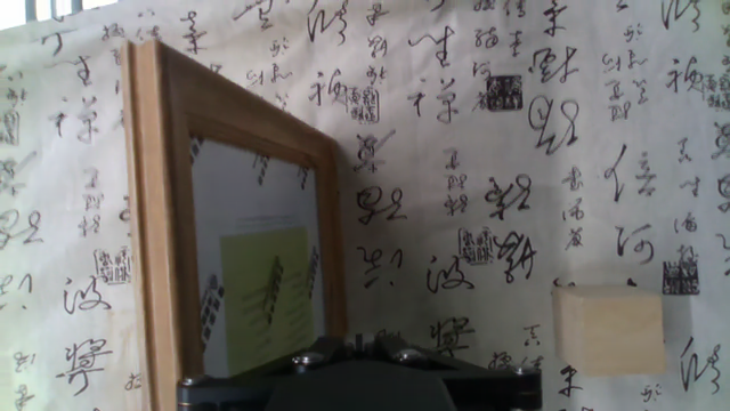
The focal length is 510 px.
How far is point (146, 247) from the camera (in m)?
0.185
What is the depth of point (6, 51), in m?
0.431
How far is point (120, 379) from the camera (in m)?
0.424
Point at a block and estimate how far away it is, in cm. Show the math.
Position in the image: (609, 331)
Endpoints: (554, 332), (661, 328)
Span in the image = sqrt((661 - 554)^2 + (332 - 328)^2) = 107 px
Real span: about 7.8 cm
Distance = focal length * real span / span in the image = 510 * 7.8 / 107 = 37.2 cm
